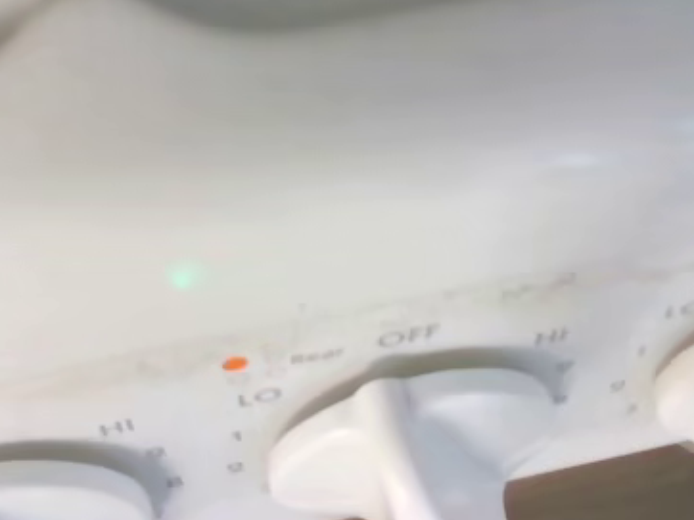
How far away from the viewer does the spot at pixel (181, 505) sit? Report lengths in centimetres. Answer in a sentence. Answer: Measured from the camera, the spot at pixel (181, 505) is 20.6 cm away.
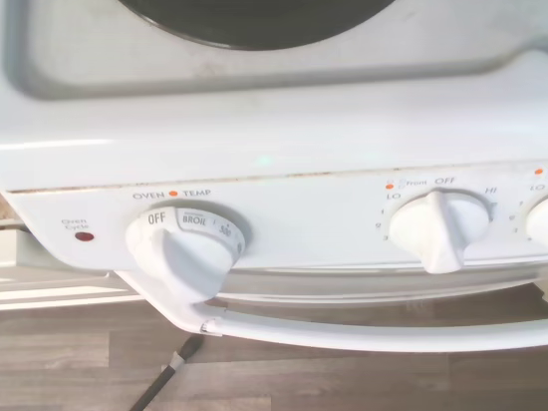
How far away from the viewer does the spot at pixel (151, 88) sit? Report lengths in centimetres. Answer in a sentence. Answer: Measured from the camera, the spot at pixel (151, 88) is 27.5 cm away.
